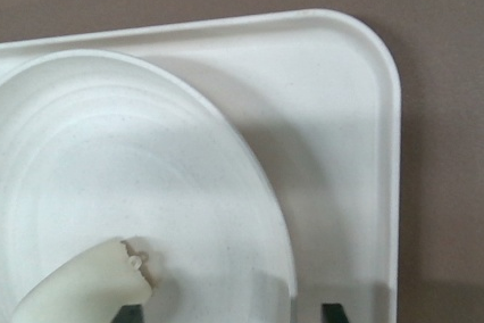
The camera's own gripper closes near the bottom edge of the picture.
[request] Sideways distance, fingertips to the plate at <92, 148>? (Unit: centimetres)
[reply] left 6.7
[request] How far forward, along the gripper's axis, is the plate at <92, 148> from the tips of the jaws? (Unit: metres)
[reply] 0.049
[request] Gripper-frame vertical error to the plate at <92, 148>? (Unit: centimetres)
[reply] up 6.1
